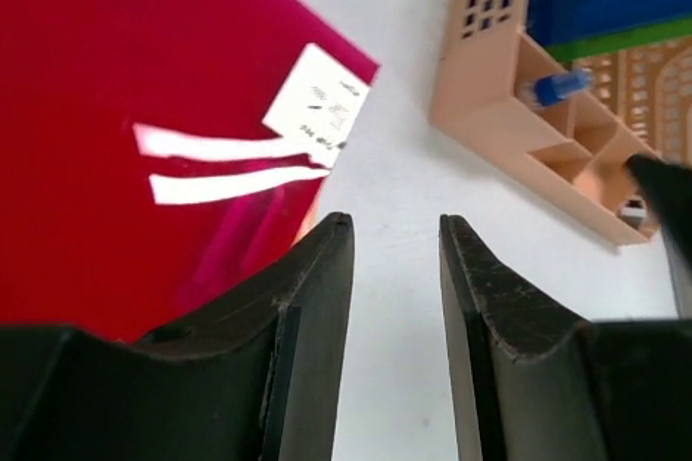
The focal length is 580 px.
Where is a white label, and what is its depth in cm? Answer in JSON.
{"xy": [317, 105], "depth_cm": 37.6}
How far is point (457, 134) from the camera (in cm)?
50.0
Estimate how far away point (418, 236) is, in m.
0.460
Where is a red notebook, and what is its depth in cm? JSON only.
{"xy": [105, 16], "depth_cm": 30.6}
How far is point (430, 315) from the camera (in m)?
0.452
